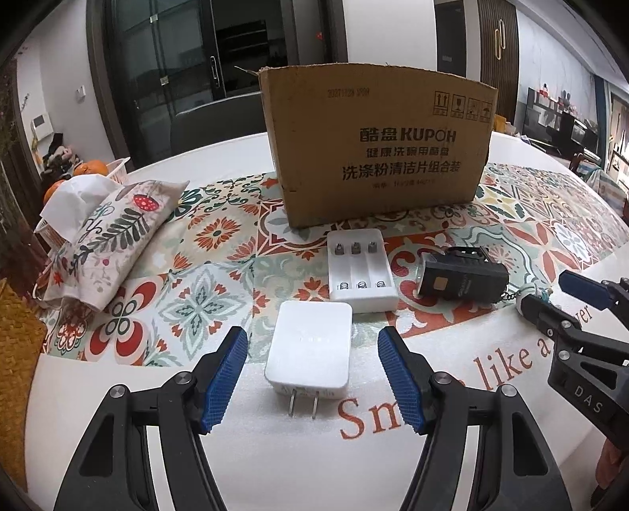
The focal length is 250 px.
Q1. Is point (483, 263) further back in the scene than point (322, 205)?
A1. No.

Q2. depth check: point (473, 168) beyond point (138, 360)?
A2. Yes.

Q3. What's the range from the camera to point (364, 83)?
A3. 14.7 centimeters.

